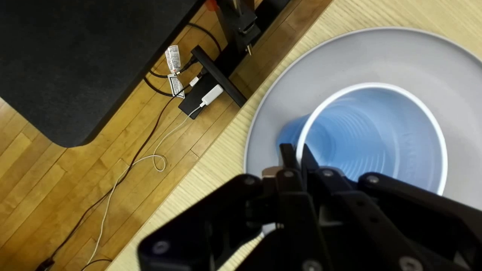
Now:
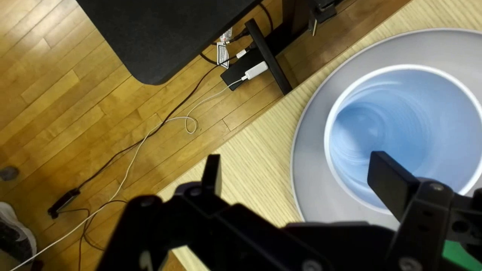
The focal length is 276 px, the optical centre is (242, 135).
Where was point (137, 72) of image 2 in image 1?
[56, 136]
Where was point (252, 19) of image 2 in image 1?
[197, 46]
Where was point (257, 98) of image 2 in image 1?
[221, 121]
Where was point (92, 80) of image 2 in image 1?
[45, 139]
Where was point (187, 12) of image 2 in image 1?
[99, 63]
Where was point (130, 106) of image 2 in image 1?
[91, 157]
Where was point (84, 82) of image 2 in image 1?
[37, 143]
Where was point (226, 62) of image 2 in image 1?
[182, 92]
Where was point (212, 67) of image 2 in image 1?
[168, 100]
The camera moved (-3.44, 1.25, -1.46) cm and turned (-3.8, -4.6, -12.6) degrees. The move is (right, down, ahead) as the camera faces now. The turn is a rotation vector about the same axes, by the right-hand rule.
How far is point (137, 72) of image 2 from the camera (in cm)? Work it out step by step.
Same point in image 1: (56, 136)
Lens distortion: small
With the camera's turn undone = (56, 136) rotated by (3.8, 4.6, 12.6) degrees = (91, 82)
Disparity in x = 91 − 137 = -46 px
Pixels from centre = 91 − 242 = -151 px
Depth = (focal length × move right − pixels from centre × move ahead) / disparity = (276 × (-3.44) − (-151) × (-1.46)) / (-46) = (-949.44 − 220.46) / (-46) = -1169.9 / (-46) = 25.4 cm
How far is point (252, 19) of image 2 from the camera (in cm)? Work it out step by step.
Same point in image 1: (197, 46)
Lens distortion: small
With the camera's turn undone = (197, 46) rotated by (3.8, 4.6, 12.6) degrees = (241, 21)
Disparity in x = 241 − 252 = -11 px
Pixels from centre = 241 − 242 = -1 px
Depth = (focal length × move right − pixels from centre × move ahead) / disparity = (276 × (-3.44) − (-1) × (-1.46)) / (-11) = (-949.44 − 1.46) / (-11) = -950.9 / (-11) = 86.4 cm
